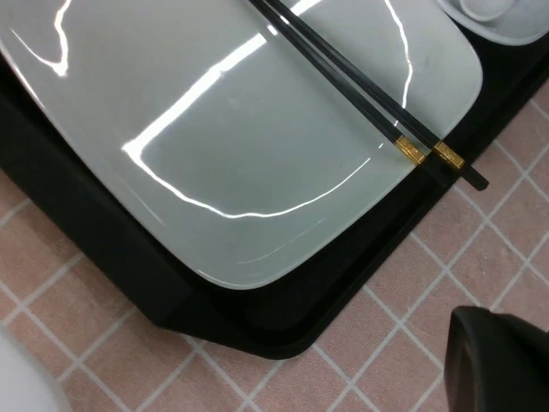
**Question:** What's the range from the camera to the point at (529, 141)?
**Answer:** The camera is 355 mm from the point at (529, 141).

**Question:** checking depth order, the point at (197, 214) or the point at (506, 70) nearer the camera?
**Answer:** The point at (197, 214).

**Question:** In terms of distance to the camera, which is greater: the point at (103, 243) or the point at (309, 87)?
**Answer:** My answer is the point at (309, 87).

